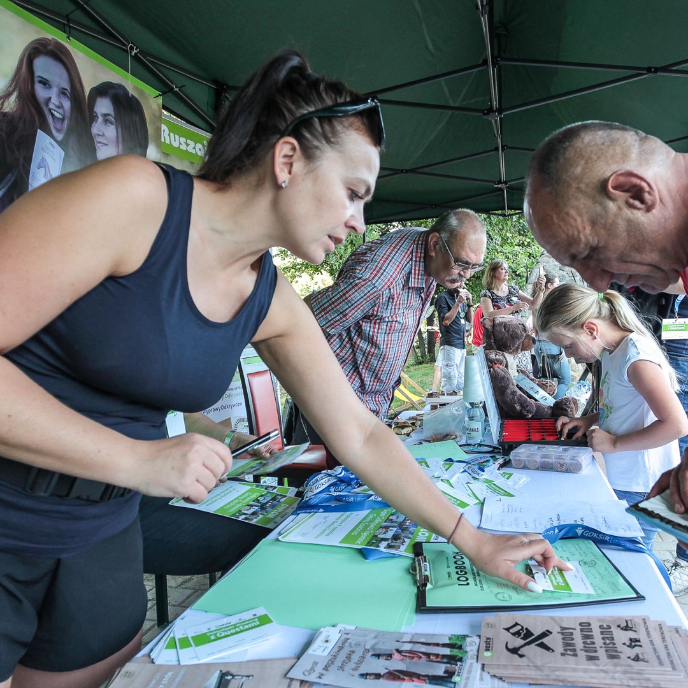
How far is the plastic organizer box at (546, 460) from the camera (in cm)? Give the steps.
Opposite edges: (510, 456), (592, 460)
True size ~ 29.4 cm
Size in pixels = sqrt((592 - 510)**2 + (460 - 456)**2) = 82 px
Focal length ~ 550 px
Distance from the camera = focal length * true size / size in pixels = 550 * 29.4 / 82 = 197.2 cm
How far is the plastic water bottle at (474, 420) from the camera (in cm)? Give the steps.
Opposite edges: (475, 401), (474, 444)
True size ~ 19.2 cm
Size in pixels = sqrt((475 - 474)**2 + (444 - 401)**2) = 43 px
Distance from the camera = focal length * true size / size in pixels = 550 * 19.2 / 43 = 245.6 cm
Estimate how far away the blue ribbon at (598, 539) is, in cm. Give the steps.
Opposite edges: (542, 531), (671, 582)
True size ~ 32.2 cm
Size in pixels = sqrt((671 - 542)**2 + (582 - 531)**2) = 139 px
Distance from the camera = focal length * true size / size in pixels = 550 * 32.2 / 139 = 127.4 cm
